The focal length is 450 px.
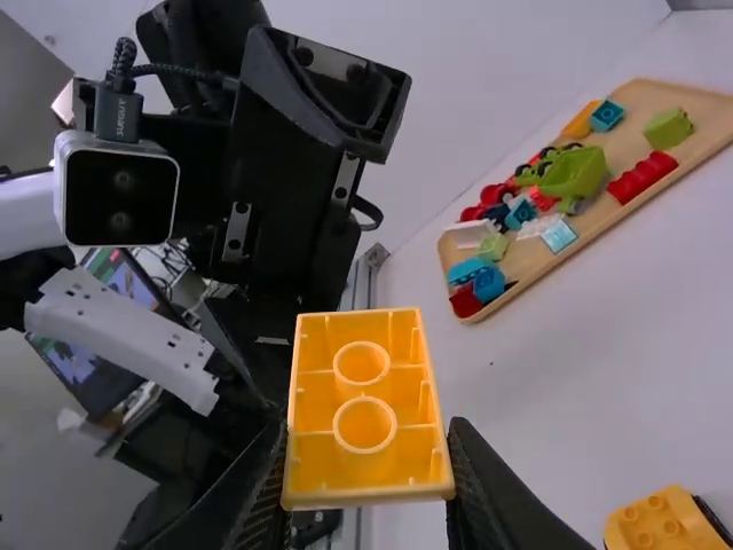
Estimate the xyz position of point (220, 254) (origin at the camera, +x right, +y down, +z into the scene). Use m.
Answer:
(-0.074, -0.013, 0.225)

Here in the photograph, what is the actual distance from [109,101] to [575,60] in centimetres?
78.4

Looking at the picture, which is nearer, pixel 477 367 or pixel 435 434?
pixel 435 434

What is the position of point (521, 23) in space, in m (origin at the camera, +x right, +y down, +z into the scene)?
(0.248, -0.413, 0.716)

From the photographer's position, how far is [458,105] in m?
0.785

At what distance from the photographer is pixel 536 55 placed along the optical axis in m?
0.740

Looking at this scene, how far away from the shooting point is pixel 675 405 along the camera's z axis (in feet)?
1.037

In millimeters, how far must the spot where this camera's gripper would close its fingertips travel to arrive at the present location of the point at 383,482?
10

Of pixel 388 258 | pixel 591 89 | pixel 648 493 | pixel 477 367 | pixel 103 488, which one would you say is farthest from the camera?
pixel 103 488

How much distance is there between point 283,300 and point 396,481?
156 millimetres

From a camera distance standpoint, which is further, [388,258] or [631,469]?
[388,258]

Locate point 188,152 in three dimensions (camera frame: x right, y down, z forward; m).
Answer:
(-0.080, -0.057, 0.199)

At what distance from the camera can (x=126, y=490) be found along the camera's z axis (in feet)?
6.623

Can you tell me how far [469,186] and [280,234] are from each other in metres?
0.699

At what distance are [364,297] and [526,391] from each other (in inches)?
16.53

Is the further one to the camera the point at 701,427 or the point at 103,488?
the point at 103,488

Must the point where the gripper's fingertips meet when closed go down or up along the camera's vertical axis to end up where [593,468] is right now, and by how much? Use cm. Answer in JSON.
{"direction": "down", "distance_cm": 10.5}

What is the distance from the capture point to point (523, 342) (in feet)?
1.552

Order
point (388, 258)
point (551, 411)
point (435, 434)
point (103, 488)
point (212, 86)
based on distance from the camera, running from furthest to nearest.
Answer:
point (103, 488) > point (388, 258) > point (551, 411) > point (212, 86) > point (435, 434)

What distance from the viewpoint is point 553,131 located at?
0.748 metres

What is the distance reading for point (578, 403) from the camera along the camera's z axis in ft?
1.230

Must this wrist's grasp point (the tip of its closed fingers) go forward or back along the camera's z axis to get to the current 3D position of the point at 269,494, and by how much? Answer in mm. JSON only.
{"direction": "back", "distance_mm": 23}

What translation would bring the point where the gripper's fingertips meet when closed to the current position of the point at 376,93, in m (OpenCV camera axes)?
(0.003, -0.106, 0.076)

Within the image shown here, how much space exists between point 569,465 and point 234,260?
0.296 metres

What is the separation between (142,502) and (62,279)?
1.849 meters

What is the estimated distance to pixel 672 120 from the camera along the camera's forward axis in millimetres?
478

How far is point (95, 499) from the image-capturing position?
1.936 meters
